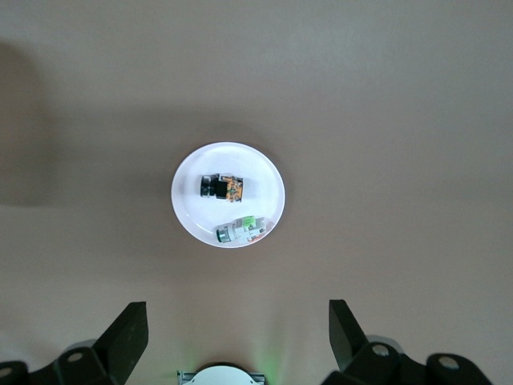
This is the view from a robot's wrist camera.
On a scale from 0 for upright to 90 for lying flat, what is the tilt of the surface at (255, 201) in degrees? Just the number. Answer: 87
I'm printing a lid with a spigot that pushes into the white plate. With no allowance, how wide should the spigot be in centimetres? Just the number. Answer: 17.5
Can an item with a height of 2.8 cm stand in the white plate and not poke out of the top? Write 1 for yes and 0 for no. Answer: 0
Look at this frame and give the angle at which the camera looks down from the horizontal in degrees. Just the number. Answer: 70
